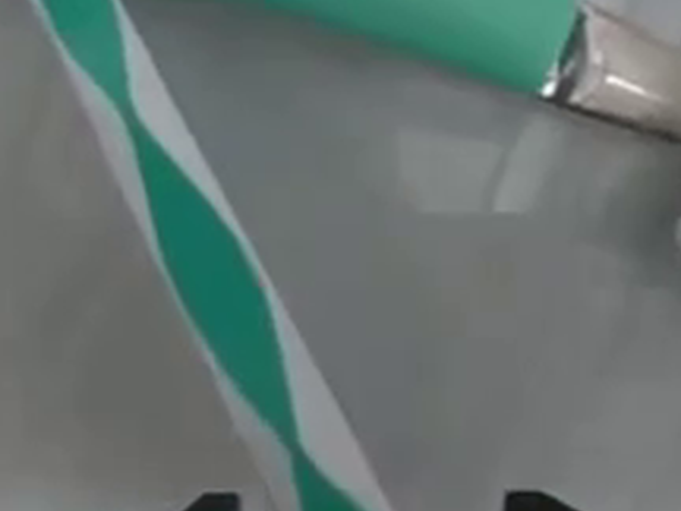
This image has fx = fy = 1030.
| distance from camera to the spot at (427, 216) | 105 millimeters. |
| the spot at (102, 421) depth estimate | 106 millimeters. |
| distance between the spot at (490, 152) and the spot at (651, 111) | 15 millimeters. |
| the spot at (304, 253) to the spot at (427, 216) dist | 13 millimeters. |
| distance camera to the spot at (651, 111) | 100 millimeters. |
